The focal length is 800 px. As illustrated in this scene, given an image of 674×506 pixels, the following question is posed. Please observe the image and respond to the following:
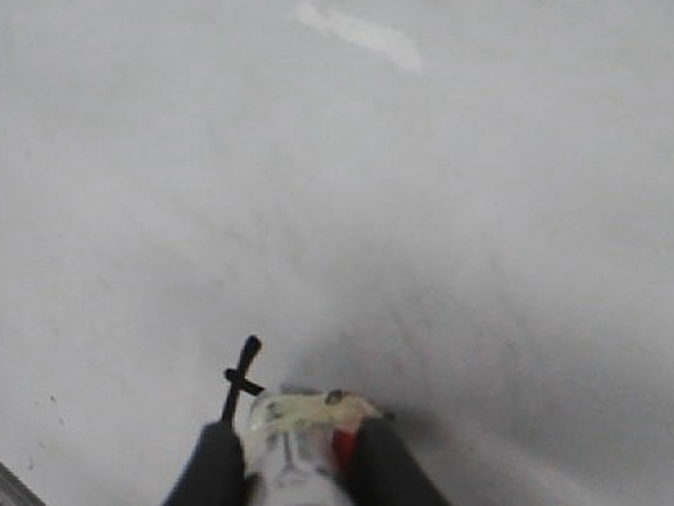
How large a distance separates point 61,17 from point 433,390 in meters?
0.135

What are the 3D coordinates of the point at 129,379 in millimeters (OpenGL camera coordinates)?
(-58, -35, -219)

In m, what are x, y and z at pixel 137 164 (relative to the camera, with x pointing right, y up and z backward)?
(-0.051, 0.023, -0.202)

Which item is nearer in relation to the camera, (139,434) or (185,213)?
(185,213)

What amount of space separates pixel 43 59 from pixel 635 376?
166 mm

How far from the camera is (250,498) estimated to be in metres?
0.090

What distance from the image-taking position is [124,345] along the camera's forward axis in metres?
0.217

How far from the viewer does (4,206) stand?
234 mm

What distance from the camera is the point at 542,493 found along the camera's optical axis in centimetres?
16.1

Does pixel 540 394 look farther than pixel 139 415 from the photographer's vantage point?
No

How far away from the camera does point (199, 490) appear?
0.090 meters

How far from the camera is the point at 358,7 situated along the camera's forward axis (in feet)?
0.536

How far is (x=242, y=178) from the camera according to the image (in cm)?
18.6

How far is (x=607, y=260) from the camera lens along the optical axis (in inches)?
5.76

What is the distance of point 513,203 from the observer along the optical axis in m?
0.153

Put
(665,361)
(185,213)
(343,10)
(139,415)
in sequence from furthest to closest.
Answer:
(139,415) → (185,213) → (343,10) → (665,361)

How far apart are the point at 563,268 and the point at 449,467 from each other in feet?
0.168

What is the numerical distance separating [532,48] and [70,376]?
160 millimetres

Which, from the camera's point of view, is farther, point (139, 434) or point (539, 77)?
point (139, 434)

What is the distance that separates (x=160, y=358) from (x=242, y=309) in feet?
0.108

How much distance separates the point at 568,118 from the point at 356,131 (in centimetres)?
4.4

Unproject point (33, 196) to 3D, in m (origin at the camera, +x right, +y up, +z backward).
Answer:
(-0.087, 0.016, -0.226)

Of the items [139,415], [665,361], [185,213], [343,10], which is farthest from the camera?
[139,415]
